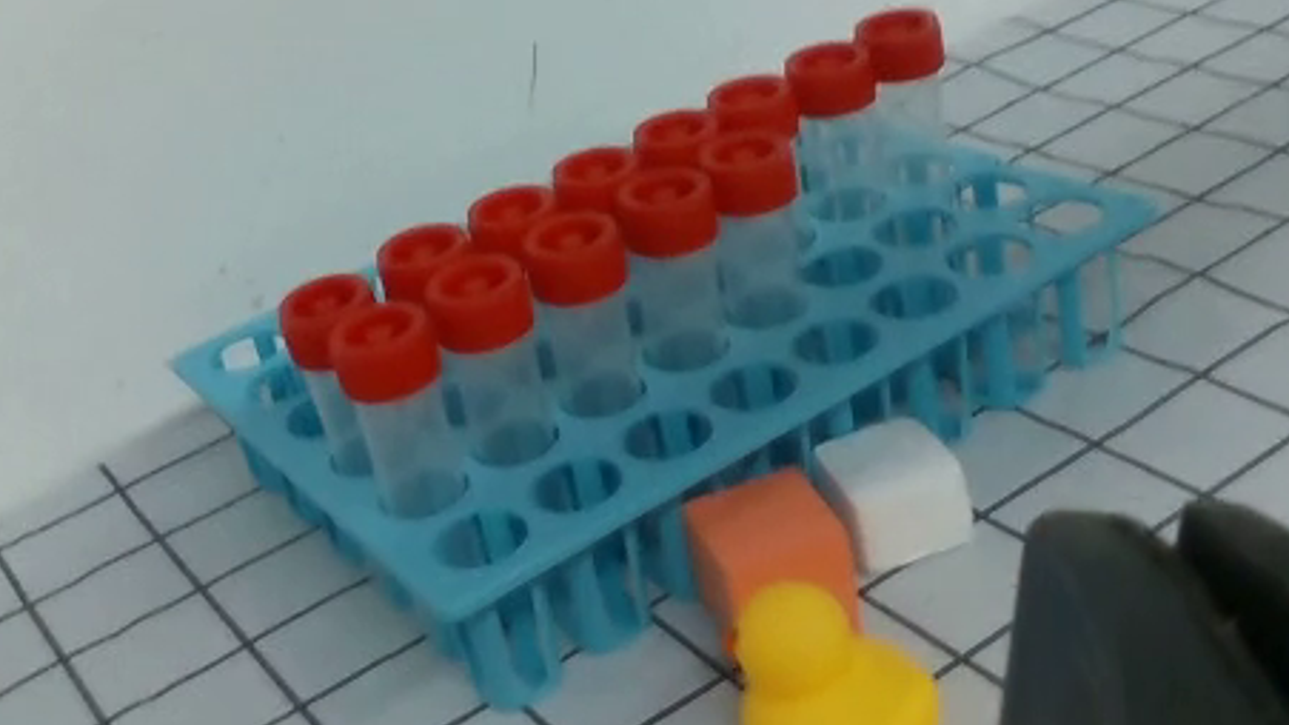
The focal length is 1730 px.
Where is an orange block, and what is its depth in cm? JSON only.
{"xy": [762, 532], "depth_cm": 46.5}
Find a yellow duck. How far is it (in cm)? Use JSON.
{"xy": [839, 712], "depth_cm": 42.1}
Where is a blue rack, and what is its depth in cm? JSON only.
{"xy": [942, 318], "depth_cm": 51.8}
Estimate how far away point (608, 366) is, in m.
0.512
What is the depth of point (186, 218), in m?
0.655
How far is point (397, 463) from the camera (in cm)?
48.3
